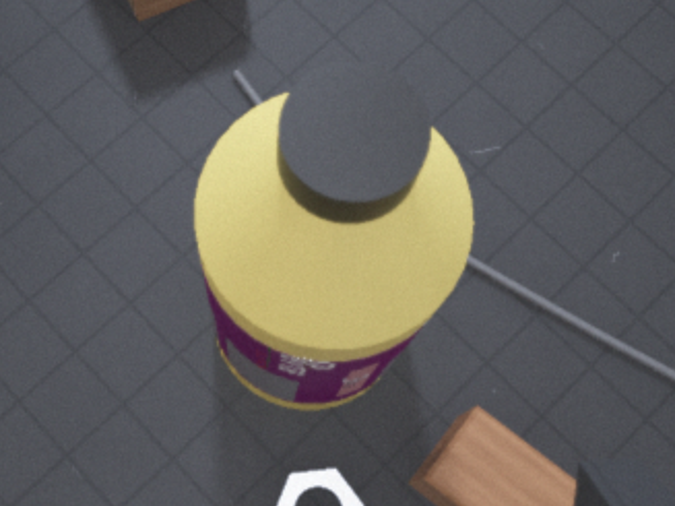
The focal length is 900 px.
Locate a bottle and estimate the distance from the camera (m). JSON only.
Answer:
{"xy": [329, 234], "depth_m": 0.192}

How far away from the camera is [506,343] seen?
1.081ft

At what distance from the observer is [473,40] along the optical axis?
14.39 inches

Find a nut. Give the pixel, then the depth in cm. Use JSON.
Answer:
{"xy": [343, 500], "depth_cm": 29.4}

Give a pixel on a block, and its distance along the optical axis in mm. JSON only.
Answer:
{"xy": [504, 498], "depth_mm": 282}

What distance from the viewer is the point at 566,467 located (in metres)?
0.318

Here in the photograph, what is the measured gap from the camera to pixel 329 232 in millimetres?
192

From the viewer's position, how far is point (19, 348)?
313mm

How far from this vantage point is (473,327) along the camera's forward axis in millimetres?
330

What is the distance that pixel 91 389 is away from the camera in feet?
1.020
